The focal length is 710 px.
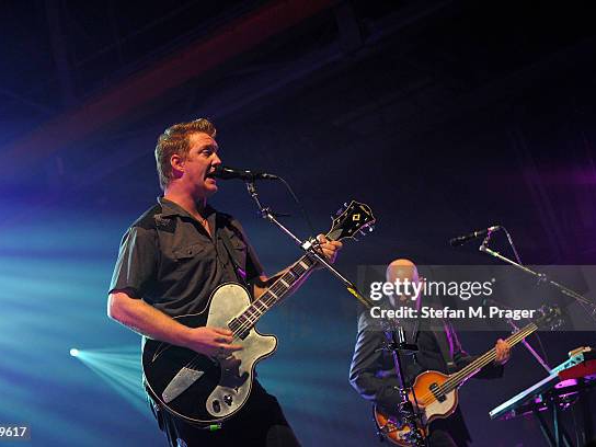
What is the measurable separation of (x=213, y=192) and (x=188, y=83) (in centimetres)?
271

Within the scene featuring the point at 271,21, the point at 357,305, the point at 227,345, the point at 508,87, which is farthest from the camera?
the point at 357,305

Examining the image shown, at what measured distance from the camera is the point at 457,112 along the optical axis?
7385 millimetres

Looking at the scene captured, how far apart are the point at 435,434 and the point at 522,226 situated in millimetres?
4102

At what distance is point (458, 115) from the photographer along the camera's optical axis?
7.42m

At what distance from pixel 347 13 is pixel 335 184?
9.64 feet

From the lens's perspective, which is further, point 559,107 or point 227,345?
point 559,107

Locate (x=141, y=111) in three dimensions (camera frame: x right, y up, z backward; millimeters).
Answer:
(-1342, 965, -6139)

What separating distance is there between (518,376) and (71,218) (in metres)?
5.31

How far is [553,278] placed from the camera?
26.3ft

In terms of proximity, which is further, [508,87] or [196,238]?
[508,87]

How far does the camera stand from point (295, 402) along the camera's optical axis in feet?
26.7

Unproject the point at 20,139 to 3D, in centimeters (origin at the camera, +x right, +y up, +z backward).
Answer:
(-254, 77, -652)

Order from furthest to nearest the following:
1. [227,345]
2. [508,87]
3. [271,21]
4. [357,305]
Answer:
1. [357,305]
2. [508,87]
3. [271,21]
4. [227,345]

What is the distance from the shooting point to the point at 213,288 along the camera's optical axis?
126 inches

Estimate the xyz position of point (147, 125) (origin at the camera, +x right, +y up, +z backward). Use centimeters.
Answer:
(-153, 99, -725)

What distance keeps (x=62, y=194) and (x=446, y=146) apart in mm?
4269

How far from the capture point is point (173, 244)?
326cm

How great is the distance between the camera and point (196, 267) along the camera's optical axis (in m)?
3.22

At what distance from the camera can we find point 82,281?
7871 mm

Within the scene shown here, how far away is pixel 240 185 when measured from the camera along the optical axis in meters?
8.08

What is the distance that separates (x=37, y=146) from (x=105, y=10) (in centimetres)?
137

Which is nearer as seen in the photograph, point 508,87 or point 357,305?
point 508,87
